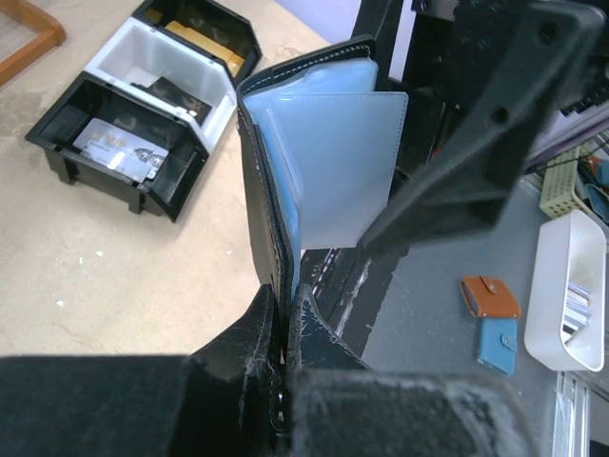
Pixel (567, 201) is at a depth of 80.6 centimeters.
Relative to the camera, pixel (383, 262) is deeper than pixel (246, 270) by 9.5 centimeters.
Seen from the camera, pixel (131, 129) lies at a depth of 52.5 centimeters.
The depth of pixel (70, 69) is 53.5 centimeters.
Depth-wise, of pixel (318, 28) and pixel (32, 231), the nearer is pixel (32, 231).
A straight line from pixel (32, 231) to pixel (318, 28) would be 68.8 centimeters long.
